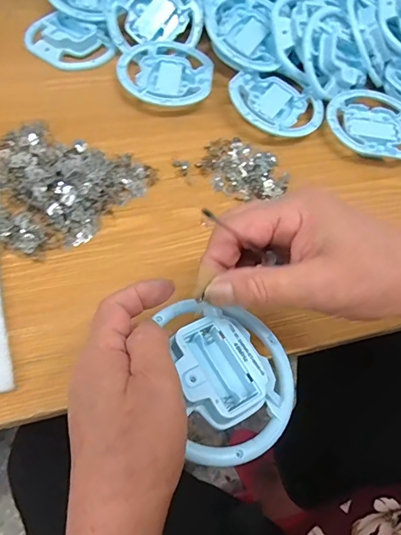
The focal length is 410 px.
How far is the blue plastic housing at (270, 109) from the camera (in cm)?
43.9
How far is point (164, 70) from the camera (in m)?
0.436
